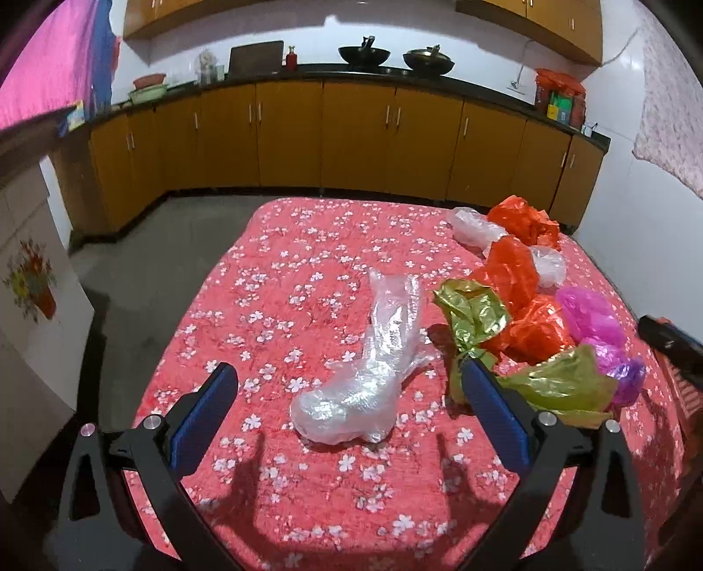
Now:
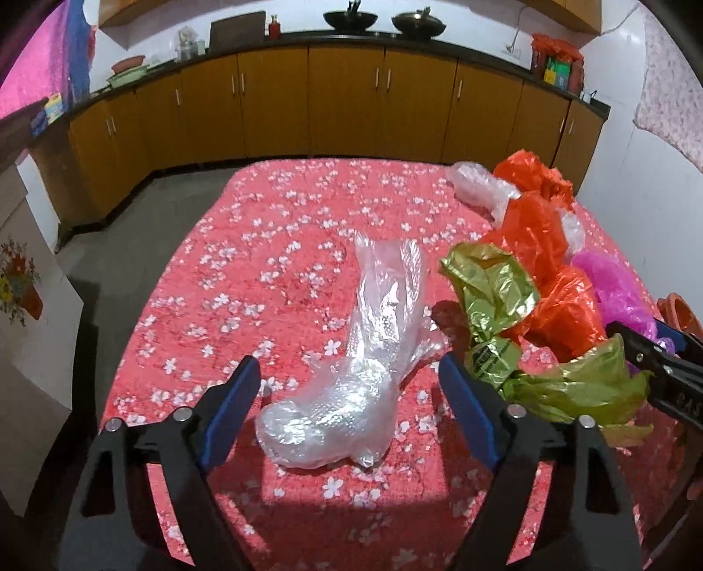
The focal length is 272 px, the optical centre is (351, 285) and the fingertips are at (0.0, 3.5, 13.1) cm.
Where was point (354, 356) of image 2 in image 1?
[368, 358]
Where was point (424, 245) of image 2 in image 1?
[424, 280]
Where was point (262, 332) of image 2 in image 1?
[292, 343]
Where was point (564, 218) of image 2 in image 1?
[547, 256]
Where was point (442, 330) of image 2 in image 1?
[436, 347]
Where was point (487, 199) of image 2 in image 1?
[481, 240]
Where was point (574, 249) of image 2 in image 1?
[556, 282]
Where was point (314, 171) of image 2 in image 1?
[332, 211]
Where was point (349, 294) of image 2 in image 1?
[362, 317]
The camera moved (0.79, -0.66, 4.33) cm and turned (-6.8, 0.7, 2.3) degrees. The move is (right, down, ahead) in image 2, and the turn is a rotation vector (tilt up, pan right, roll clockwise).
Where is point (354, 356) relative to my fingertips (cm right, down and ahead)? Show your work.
In image 1: (368, 358)
Lens distortion: small
With the camera's turn undone = (368, 358) rotated by (6.8, -0.7, -2.3) degrees = (367, 324)
Shift in y = 324 - 356 = -32 px
Pixels from centre = 324 - 285 = 39 px
Depth = (focal length × move down - pixels from centre × move ahead) / shift = (272 × (-0.66) - 39 × 4.33) / (-32) = (-179.52 - 168.87) / (-32) = -348.39 / (-32) = 10.9 cm
Right of the camera = (x - centre x) × depth / focal length = (354 - 351) × 10.9 / 272 = 0.1 cm
Down from the camera = (y - centre y) × depth / focal length = (356 - 285) × 10.9 / 272 = 2.8 cm
Offset = (right, down, depth) - fingertips = (0.1, 2.8, 10.9) - (0.0, 3.5, 13.1) = (0.1, -0.7, -2.2) cm
Would the fingertips close on that exact spot? maybe
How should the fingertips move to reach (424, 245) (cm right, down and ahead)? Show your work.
In image 1: (424, 280)
Lens distortion: small
With the camera's turn undone = (424, 280) rotated by (6.8, -0.7, -2.3) degrees = (420, 245)
Shift in x = 420 - 424 = -4 px, too small to triangulate
Depth by eye ≈ 20.8 cm
Right of the camera ≈ 5.8 cm
Down from the camera ≈ -3.2 cm
Offset = (right, down, depth) - fingertips = (5.8, -3.2, 20.8) - (0.0, 3.5, 13.1) = (5.8, -6.7, 7.7) cm
Would the fingertips close on that exact spot? no
